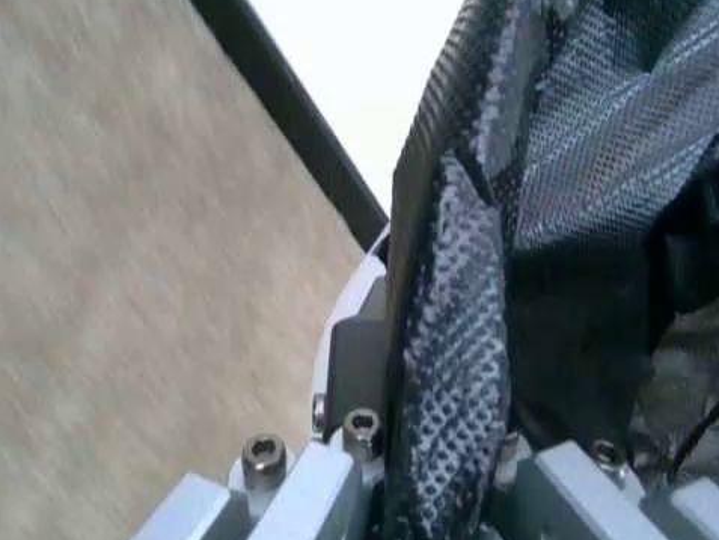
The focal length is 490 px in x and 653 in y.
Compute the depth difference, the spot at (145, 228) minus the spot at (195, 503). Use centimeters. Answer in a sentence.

Along the optical axis, the spot at (145, 228) is offset behind the spot at (195, 503) by 32.8cm.

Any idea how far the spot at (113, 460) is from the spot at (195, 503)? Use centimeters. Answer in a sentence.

distance from the spot at (113, 460) to the spot at (195, 503) is roughly 33.8cm

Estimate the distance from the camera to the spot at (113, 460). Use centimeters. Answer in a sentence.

In this image, the depth of the spot at (113, 460) is roughly 36.2cm.

